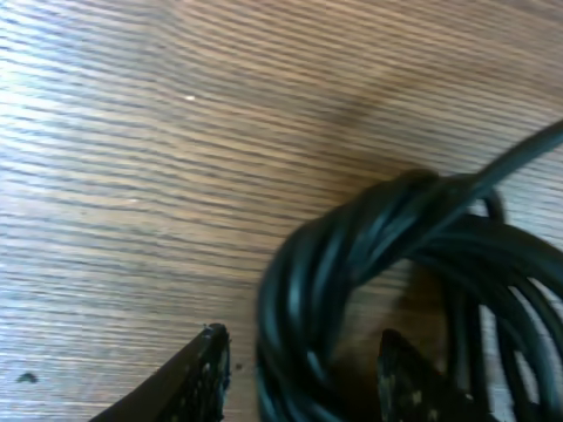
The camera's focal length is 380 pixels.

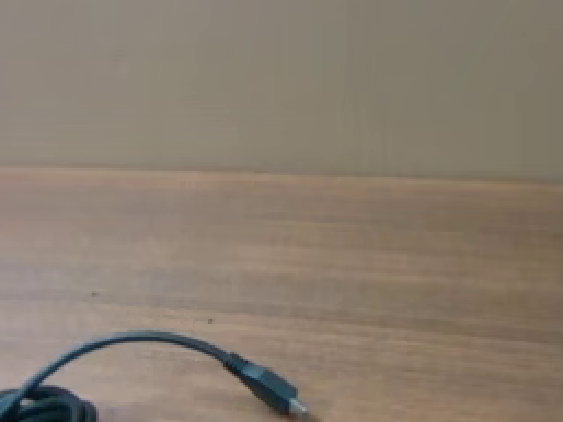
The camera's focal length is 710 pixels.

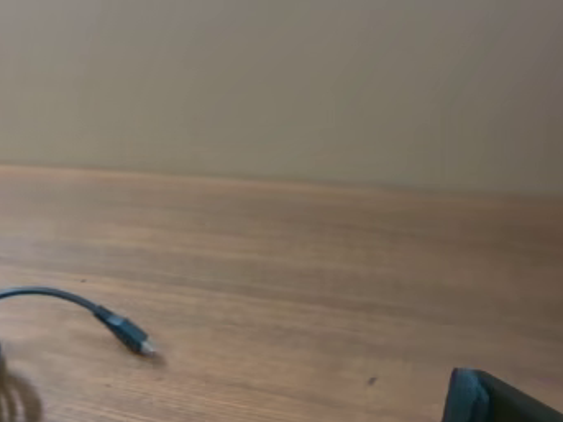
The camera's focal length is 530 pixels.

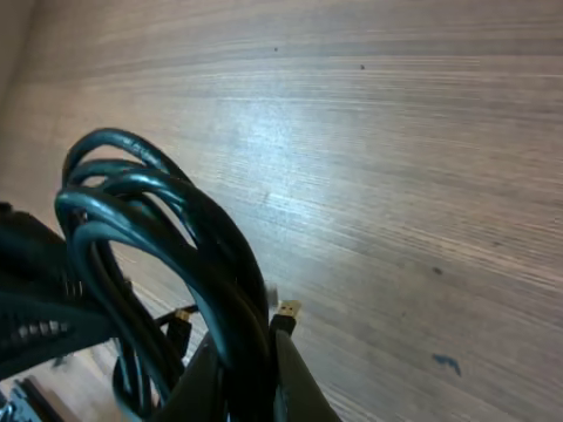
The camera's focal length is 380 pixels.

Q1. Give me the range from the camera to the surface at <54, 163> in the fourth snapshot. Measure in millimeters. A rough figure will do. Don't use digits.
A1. Six hundred four millimetres.

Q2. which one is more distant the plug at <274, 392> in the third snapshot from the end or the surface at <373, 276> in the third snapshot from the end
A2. The surface at <373, 276> in the third snapshot from the end.

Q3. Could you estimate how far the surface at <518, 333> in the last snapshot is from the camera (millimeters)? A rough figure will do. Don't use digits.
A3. Two hundred fifty-four millimetres.

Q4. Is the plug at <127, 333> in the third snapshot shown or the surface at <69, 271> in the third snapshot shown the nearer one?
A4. The plug at <127, 333> in the third snapshot shown.

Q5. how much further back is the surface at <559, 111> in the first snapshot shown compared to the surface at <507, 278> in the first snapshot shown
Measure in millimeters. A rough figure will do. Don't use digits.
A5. Twenty-one millimetres.

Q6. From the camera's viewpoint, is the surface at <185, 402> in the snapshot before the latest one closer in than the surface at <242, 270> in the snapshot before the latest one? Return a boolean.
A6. True

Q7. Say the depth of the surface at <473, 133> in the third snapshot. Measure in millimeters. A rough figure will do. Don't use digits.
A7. Five hundred ninety-four millimetres.

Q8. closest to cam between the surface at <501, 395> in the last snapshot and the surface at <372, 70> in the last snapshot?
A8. The surface at <501, 395> in the last snapshot.

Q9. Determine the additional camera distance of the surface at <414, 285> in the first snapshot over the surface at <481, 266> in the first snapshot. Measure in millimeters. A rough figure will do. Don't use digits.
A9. Twenty-four millimetres.

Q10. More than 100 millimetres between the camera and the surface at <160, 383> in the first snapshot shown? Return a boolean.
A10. False

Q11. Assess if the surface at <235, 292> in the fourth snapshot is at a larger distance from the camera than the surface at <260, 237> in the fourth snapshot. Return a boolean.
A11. False

